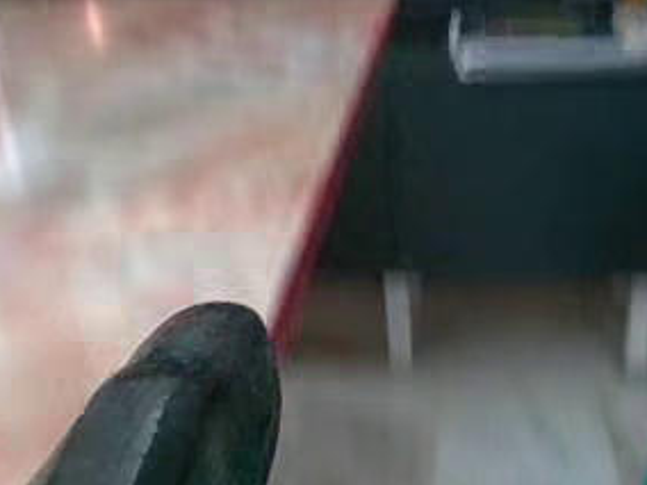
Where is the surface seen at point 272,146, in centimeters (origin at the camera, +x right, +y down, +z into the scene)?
(-2.6, -4.9, 48.5)

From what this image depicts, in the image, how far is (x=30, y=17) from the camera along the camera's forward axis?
84.9cm

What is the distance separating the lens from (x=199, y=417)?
7.4cm

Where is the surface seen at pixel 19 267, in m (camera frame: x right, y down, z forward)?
(-0.119, 0.010, 0.378)

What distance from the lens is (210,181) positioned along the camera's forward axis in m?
0.448

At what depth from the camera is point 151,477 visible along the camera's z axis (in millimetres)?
67

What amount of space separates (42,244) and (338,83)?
249 millimetres

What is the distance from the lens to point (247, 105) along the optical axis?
1.828ft

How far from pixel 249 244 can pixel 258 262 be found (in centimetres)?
1.6

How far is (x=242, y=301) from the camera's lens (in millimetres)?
336

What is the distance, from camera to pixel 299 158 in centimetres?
46.9

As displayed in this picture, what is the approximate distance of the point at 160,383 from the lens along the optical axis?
7.8cm

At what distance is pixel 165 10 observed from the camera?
0.835 metres

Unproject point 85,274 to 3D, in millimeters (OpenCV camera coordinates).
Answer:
(-91, 13, 367)
